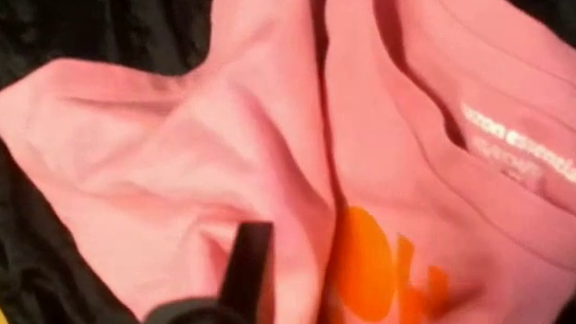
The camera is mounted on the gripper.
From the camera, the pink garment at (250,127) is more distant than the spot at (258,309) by 10.1 cm.
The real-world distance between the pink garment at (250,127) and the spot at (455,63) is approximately 6.5 cm.
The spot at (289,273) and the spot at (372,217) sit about 3.1 cm from each other.
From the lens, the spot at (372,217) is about 23.9 cm away.
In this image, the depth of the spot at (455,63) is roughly 19.6 cm.
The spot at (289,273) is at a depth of 23.1 cm.
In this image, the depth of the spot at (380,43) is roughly 21.4 cm.
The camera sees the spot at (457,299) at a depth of 20.5 cm.
